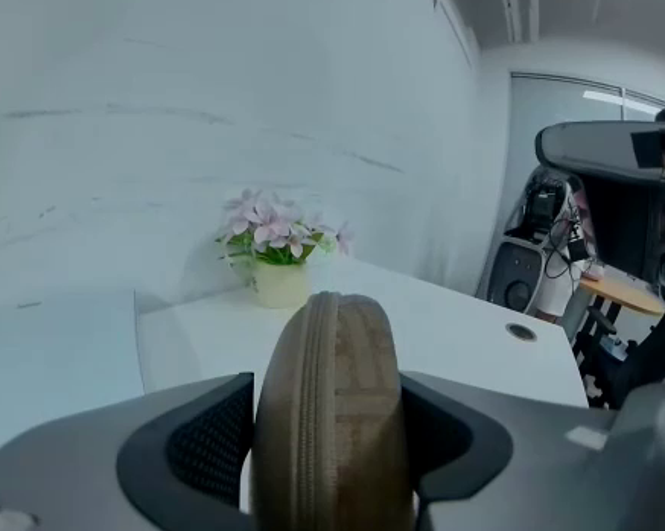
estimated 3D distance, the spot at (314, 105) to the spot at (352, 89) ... 0.156 meters.
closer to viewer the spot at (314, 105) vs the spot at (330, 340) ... The spot at (330, 340).
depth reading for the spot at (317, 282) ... 0.509 meters.
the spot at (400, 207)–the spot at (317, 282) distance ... 0.540 meters.
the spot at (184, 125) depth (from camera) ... 0.275 meters.
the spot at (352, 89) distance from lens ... 0.511 meters.
